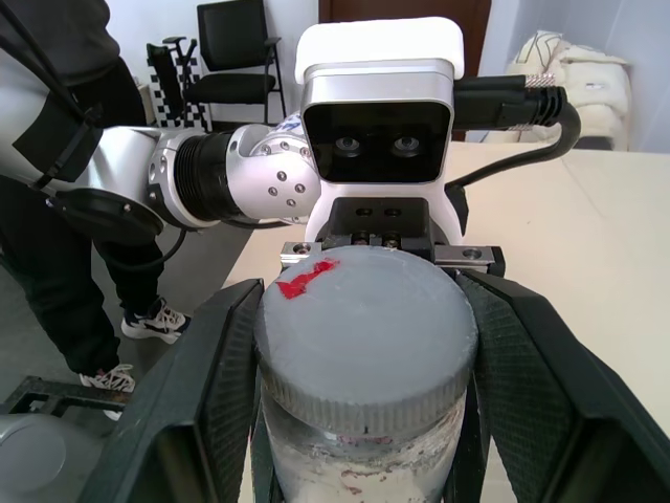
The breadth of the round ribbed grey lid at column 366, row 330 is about 4 cm.
